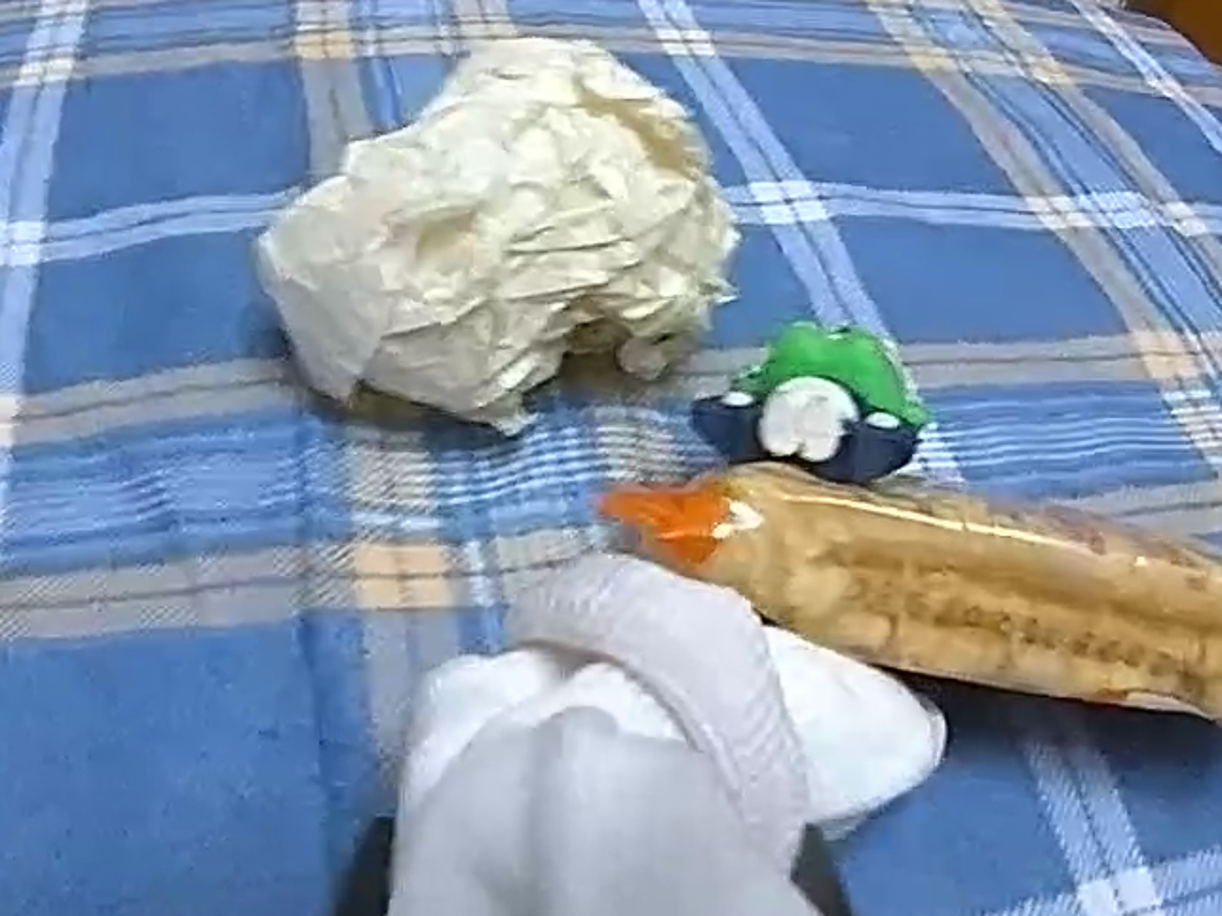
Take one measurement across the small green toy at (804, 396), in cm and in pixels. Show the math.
Physical size ≈ 2.8 cm
Edges: (732, 383), (928, 420)
Size in the image = √((928 − 732)² + (420 − 383)²) = 199 px
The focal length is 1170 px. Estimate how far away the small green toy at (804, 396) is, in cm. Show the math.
Distance = focal length × physical size / size in the image = 1170 × 2.8 / 199 = 16.5 cm
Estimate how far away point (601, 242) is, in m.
0.15
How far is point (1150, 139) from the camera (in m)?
0.27
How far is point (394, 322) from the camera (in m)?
0.15
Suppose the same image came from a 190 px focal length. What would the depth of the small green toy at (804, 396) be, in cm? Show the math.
Distance = focal length × physical size / size in the image = 190 × 2.8 / 199 = 2.7 cm
